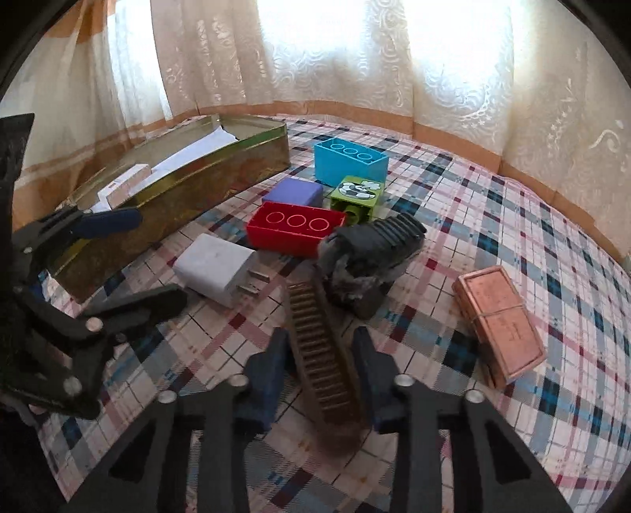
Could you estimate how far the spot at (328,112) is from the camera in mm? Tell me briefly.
Around 376 mm.

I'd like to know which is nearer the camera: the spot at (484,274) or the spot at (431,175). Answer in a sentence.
It looks like the spot at (484,274) is nearer.

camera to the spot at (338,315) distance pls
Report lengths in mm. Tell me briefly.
Estimated at 138 mm.

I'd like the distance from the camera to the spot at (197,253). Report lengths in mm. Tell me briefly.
Roughly 144 mm from the viewpoint.

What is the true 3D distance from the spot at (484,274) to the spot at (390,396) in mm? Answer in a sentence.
I get 112 mm.

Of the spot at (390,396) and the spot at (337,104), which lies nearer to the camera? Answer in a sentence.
The closer one is the spot at (390,396).

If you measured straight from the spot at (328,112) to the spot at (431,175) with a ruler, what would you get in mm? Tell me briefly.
Somewhere around 248 mm.

